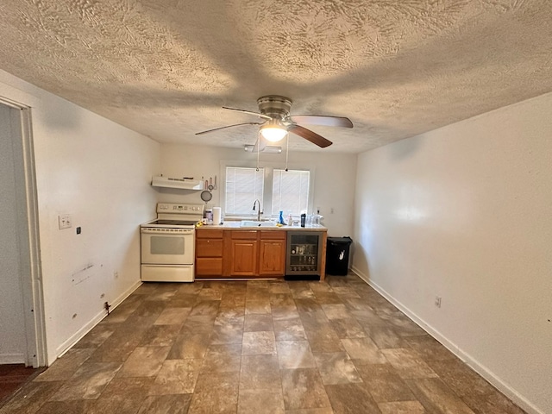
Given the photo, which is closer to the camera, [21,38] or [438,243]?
[21,38]

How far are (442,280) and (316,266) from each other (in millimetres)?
2011

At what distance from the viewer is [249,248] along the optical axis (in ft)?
13.6

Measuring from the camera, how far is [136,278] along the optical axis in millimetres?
3744

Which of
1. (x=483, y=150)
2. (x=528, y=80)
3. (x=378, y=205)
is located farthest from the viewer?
(x=378, y=205)

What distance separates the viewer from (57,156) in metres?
2.15

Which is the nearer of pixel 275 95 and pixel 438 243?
pixel 275 95

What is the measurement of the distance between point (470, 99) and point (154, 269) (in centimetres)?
431

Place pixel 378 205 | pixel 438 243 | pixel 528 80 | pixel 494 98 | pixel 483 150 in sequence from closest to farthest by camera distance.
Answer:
pixel 528 80, pixel 494 98, pixel 483 150, pixel 438 243, pixel 378 205

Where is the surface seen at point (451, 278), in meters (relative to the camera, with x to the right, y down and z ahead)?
(1.78, 0.72, 2.51)

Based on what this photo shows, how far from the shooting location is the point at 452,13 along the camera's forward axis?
0.98 meters

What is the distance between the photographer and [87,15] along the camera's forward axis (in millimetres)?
1074

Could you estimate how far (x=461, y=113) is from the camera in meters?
2.22

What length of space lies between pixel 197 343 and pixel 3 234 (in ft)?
6.10

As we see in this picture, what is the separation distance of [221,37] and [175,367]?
2.45 meters

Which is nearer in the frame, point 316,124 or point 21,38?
point 21,38

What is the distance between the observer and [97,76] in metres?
1.70

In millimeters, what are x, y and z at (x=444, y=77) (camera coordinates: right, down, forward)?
(1038, -799, 1527)

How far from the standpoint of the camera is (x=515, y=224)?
1.92 metres

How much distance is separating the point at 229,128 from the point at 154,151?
6.20 feet

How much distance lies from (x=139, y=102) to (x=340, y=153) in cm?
361

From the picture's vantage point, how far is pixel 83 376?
1986mm

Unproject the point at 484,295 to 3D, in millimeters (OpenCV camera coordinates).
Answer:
(1812, 769, 2158)
